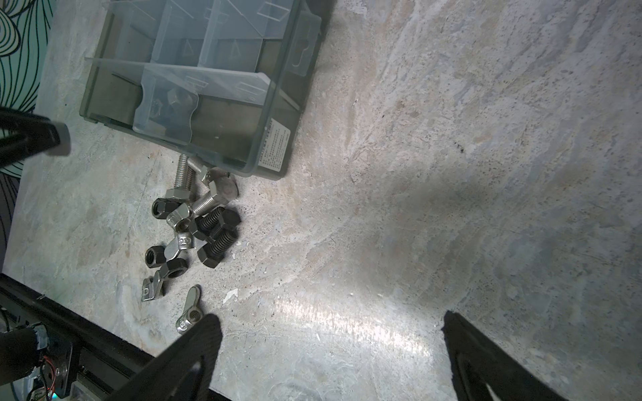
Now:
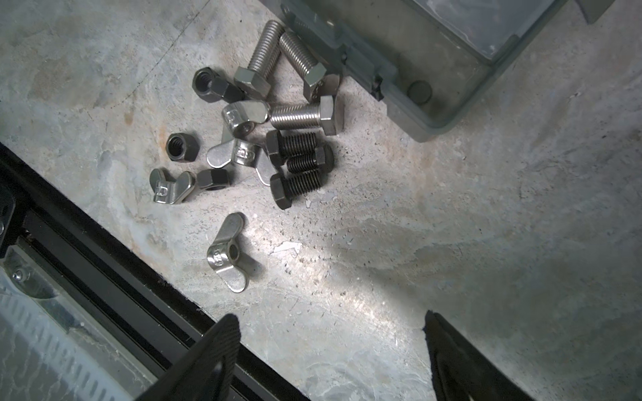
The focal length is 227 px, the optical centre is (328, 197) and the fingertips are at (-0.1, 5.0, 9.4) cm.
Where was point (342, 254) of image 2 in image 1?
[263, 283]
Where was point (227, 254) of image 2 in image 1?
[188, 319]
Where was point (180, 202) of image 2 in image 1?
[159, 295]
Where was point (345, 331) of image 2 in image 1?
[283, 346]
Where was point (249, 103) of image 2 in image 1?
[179, 208]
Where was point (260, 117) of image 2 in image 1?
[186, 213]
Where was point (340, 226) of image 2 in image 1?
[256, 262]
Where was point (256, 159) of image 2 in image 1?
[193, 241]
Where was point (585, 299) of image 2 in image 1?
[428, 233]
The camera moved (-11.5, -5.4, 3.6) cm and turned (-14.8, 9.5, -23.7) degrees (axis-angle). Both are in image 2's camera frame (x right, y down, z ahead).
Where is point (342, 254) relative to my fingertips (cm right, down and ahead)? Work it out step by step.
Same point in image 1: (263, 283)
Lens distortion: small
With the camera's turn undone = (263, 283) rotated by (14.8, -9.5, 23.7) degrees = (206, 185)
Parallax in x = 206 - 342 = -136 px
Pixels from centre = 206 - 328 = -122 px
Depth = (focal length * move right - pixels from centre * move ahead) / parallax = (227 * (-11.5) - (-122) * 3.6) / (-136) = (-2610.5 - (-439.2)) / (-136) = -2171.3 / (-136) = 16.0 cm
Right of the camera ~ 1.0 cm
Down from the camera ~ 3.8 cm
From the fingertips = (right, down, depth) - fingertips = (1.0, 3.8, 16.0) - (-0.1, 5.0, 9.4) = (1.1, -1.2, 6.6) cm
Between the fingers? no
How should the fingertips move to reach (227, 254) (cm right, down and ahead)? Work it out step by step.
Same point in image 1: (188, 319)
Lens distortion: small
With the camera's turn undone = (188, 319) rotated by (14.8, -9.5, 23.7) degrees = (113, 188)
Parallax in x = 113 - 227 = -114 px
Pixels from centre = 113 - 328 = -215 px
Depth = (focal length * move right - pixels from centre * move ahead) / parallax = (227 * (-11.5) - (-215) * 3.6) / (-114) = (-2610.5 - (-774)) / (-114) = -1836.5 / (-114) = 16.1 cm
Right of the camera ~ -7.2 cm
Down from the camera ~ 3.8 cm
From the fingertips = (right, down, depth) - fingertips = (-7.2, 3.8, 16.1) - (-0.1, 5.0, 9.4) = (-7.1, -1.2, 6.7) cm
Between the fingers? no
